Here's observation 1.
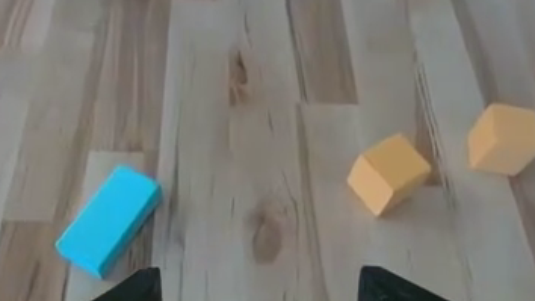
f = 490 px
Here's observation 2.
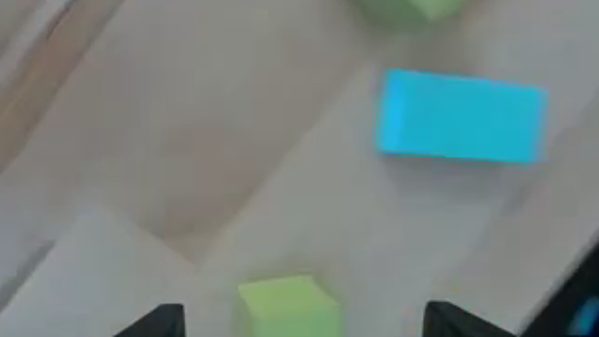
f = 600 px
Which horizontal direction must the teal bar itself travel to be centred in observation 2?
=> left
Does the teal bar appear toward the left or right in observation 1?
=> left
